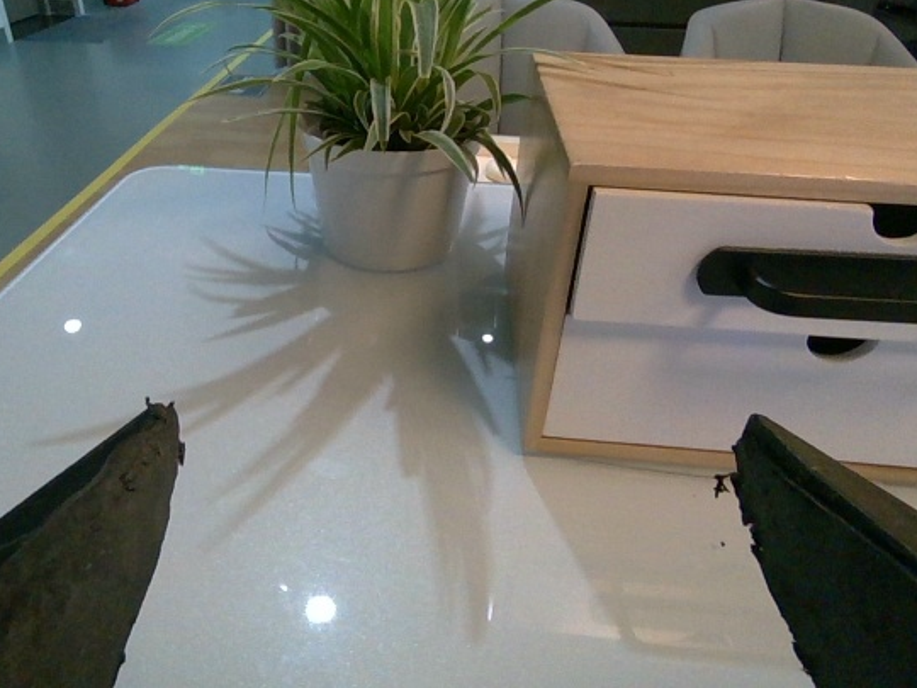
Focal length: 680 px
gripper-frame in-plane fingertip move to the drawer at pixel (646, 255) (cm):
right: 12, down: 9
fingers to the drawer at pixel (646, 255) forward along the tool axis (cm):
24
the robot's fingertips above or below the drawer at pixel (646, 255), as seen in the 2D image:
below
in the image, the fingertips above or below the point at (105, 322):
below
